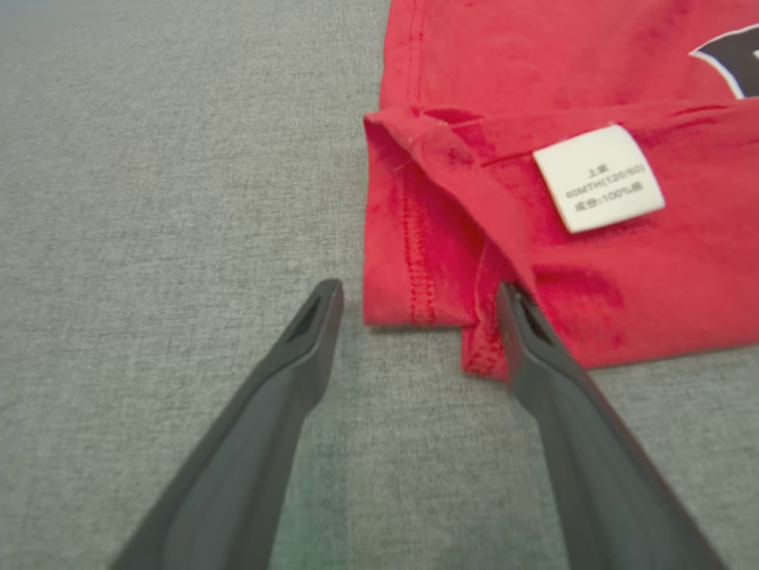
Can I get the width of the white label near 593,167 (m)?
~0.03 meters
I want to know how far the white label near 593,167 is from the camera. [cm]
~11 centimeters
